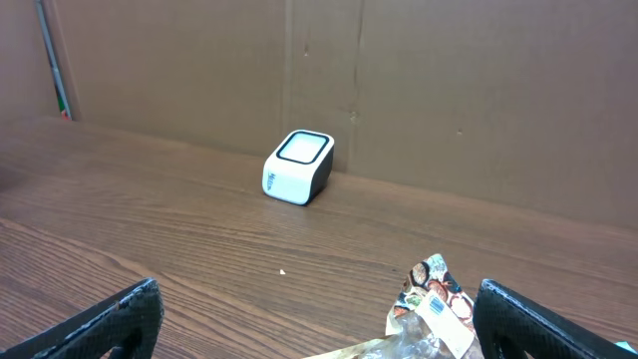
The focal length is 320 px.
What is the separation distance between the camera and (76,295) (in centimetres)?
33.1

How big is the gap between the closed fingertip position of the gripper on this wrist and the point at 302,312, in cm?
25.6

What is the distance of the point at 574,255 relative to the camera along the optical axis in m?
0.45

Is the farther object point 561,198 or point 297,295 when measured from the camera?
point 561,198

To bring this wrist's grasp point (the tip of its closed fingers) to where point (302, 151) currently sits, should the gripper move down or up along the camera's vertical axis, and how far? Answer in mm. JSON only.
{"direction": "up", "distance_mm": 81}

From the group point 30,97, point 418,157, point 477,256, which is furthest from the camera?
point 30,97

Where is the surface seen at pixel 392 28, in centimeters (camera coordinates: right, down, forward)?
(12.5, -24.6, 53.0)

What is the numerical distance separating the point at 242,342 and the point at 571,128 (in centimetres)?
54.9

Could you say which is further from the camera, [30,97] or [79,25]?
[30,97]

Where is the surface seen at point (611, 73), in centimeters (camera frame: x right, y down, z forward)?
(41.4, -14.7, 45.0)

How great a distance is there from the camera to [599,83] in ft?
1.50

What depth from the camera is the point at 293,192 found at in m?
0.53

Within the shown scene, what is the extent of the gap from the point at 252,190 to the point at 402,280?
0.30 metres

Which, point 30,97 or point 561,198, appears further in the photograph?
point 30,97

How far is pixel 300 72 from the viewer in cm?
61.7

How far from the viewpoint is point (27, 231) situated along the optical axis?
1.395 ft

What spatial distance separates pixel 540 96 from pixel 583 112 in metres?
0.06

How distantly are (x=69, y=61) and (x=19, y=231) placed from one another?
61.5cm

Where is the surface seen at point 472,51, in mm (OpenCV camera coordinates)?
(243, -198, 501)

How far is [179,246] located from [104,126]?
2.166ft

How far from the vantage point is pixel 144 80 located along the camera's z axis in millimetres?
767

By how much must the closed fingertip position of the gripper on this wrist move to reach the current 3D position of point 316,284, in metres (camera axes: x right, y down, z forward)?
(0.001, 0.086, 0.271)

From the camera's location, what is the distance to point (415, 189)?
60.7 centimetres

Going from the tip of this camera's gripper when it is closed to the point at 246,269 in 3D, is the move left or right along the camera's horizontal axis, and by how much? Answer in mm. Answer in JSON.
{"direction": "left", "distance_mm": 82}

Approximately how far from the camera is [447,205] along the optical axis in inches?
21.87

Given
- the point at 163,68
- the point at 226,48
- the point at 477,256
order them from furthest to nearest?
the point at 163,68, the point at 226,48, the point at 477,256

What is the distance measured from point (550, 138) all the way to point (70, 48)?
1.08m
